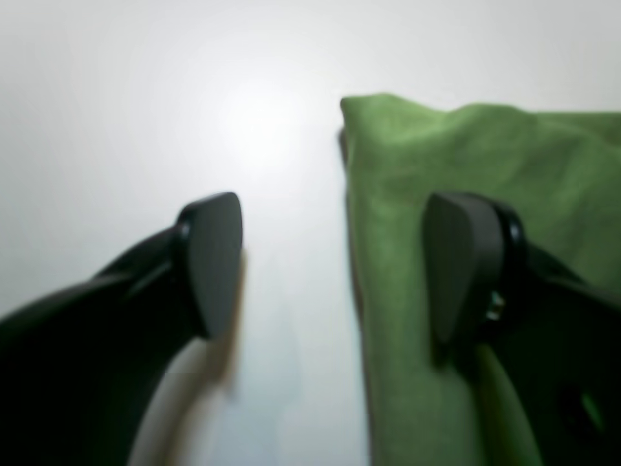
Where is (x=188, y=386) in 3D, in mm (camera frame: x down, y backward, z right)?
(52, -122, -41)

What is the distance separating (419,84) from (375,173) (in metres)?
0.075

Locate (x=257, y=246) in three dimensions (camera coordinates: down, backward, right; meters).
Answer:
(0.005, -0.135, -0.020)

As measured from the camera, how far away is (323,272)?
0.135 m

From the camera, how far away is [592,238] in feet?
0.363

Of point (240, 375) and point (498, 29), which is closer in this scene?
point (240, 375)

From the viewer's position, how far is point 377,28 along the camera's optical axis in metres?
0.164

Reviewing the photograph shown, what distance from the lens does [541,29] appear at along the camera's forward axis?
17.1cm

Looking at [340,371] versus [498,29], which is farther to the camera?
[498,29]

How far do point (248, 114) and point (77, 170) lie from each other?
66 mm

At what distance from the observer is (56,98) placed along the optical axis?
140mm

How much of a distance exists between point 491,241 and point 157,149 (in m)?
0.123

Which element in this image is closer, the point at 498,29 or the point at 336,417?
the point at 336,417

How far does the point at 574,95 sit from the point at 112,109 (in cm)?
20.9

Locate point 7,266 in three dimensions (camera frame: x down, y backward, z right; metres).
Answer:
(0.011, -0.124, -0.101)

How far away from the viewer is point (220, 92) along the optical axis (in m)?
0.148

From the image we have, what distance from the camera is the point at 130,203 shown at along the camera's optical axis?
0.134 m

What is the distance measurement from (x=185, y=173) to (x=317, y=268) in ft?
0.204

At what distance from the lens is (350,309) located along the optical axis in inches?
5.21

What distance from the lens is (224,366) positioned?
0.407 ft

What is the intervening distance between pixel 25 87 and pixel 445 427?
7.48 inches
